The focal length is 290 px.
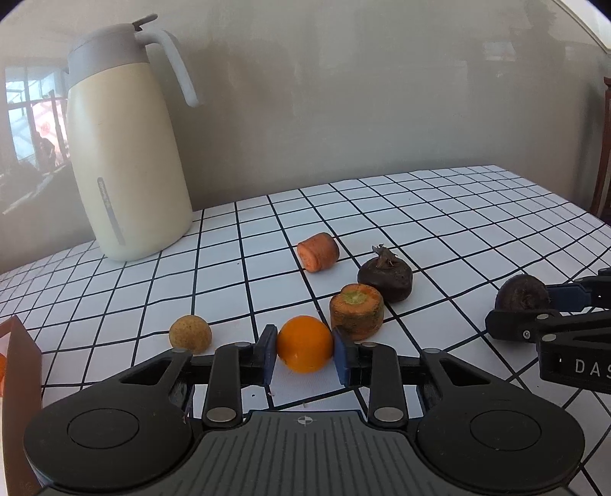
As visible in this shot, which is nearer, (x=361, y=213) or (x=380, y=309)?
(x=380, y=309)

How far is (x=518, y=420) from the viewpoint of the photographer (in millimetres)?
47

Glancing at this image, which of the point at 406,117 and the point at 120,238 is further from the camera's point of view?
the point at 406,117

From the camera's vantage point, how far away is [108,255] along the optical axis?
0.28 m

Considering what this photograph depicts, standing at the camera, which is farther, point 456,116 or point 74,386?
point 456,116

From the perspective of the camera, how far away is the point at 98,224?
25.7cm

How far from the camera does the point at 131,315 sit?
212mm

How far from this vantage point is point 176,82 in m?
0.30

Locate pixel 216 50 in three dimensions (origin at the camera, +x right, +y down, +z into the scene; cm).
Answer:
(-12.4, -29.7, 30.2)

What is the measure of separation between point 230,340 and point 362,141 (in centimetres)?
37.6

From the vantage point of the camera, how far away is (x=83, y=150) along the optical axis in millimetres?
212

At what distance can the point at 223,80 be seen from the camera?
1.078 feet

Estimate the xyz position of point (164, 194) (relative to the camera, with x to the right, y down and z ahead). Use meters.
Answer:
(-0.154, -0.077, 0.280)

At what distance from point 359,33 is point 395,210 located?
293mm

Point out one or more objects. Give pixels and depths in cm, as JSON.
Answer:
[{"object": "small tan ball fruit", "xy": [190, 333], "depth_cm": 16.5}, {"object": "round orange fruit", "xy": [304, 343], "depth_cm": 13.5}]

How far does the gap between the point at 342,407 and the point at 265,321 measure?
85mm

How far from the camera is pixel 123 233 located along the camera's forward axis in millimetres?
262

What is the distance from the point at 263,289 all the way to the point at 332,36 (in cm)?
37.9
